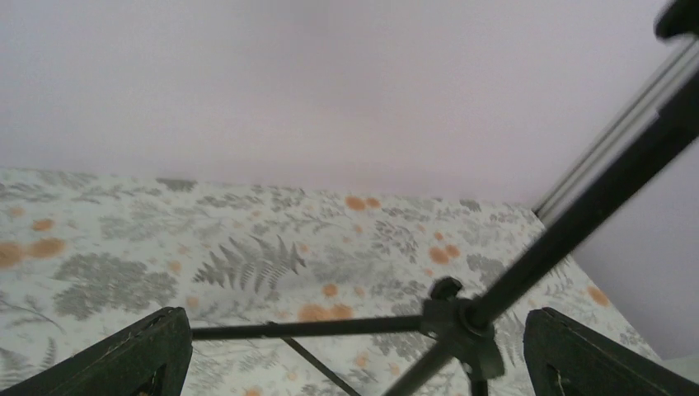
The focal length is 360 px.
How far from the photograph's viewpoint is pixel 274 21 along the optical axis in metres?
0.457

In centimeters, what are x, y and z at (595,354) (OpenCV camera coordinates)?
(4.6, 3.0, 6.7)

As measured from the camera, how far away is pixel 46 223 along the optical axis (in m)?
0.440

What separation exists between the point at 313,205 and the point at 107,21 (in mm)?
382

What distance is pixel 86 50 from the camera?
418mm

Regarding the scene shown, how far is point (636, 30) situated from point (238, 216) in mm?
760

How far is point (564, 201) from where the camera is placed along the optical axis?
878 mm

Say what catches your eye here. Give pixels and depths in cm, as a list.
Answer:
- hub (462, 323): 24.3 cm

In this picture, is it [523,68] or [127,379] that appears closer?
[127,379]

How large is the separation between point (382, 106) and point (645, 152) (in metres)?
0.469

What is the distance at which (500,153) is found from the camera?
75.2cm

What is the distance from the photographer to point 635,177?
0.488 ft

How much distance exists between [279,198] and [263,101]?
6.70 inches

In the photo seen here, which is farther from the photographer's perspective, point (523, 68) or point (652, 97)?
point (652, 97)

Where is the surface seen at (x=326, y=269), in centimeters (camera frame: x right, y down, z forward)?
(-3.6, 10.9, 53.8)

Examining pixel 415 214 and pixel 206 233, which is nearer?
pixel 206 233

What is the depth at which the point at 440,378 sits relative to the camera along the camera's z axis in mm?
466

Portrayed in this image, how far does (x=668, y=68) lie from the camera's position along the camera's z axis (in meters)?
0.693
